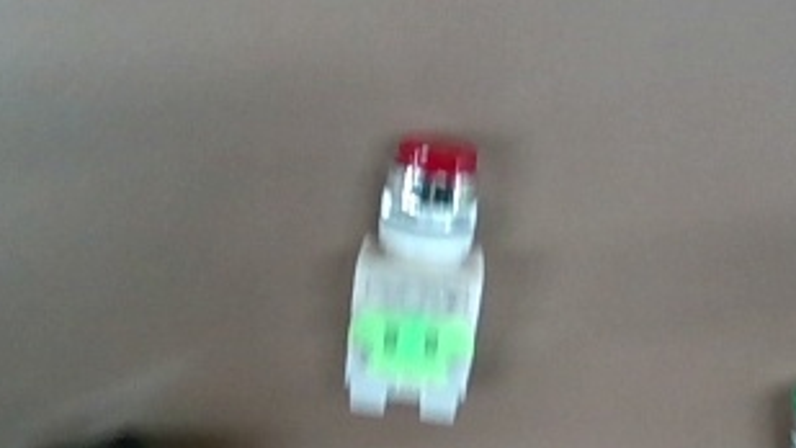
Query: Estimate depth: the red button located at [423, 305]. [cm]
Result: About 28.8 centimeters.
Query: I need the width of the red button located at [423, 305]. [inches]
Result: About 1.4 inches.
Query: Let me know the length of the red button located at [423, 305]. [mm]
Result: About 80 millimeters.
